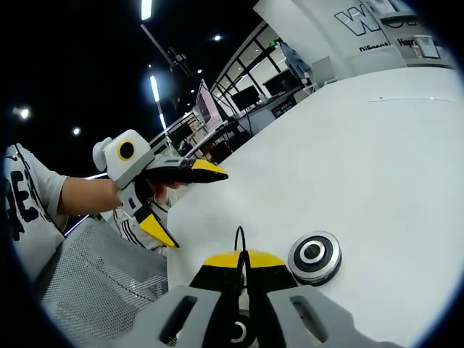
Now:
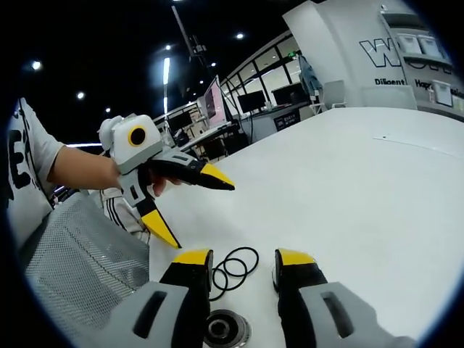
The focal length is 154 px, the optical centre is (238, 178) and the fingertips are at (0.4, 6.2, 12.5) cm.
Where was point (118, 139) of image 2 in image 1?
[109, 157]
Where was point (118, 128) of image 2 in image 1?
[107, 147]
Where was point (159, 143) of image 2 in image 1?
[149, 153]
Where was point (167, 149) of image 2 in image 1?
[159, 157]
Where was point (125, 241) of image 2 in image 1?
[143, 257]
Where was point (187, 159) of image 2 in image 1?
[178, 161]
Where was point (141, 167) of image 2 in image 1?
[136, 179]
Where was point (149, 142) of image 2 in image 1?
[139, 153]
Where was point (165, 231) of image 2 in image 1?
[161, 232]
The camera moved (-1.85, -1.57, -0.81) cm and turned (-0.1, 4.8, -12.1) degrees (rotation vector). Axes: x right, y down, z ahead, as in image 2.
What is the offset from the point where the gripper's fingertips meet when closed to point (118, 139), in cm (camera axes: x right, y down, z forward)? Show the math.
In image 1: (109, 157)
Lens distortion: too large to triangulate
Depth by eye: about 14.7 cm
Right of the camera: about -15.2 cm
Down from the camera: about -4.9 cm
Offset = (right, down, depth) - fingertips = (-15.2, -4.9, 14.7) - (0.4, 6.2, 12.5) = (-15.6, -11.1, 2.2) cm
Between the fingers? no
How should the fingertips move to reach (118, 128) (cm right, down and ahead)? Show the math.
In image 1: (107, 147)
Lens distortion: too large to triangulate
Depth by eye: about 14.7 cm
Right of the camera: about -15.5 cm
Down from the camera: about -6.4 cm
Offset = (right, down, depth) - fingertips = (-15.5, -6.4, 14.7) - (0.4, 6.2, 12.5) = (-15.9, -12.6, 2.2) cm
Between the fingers? no
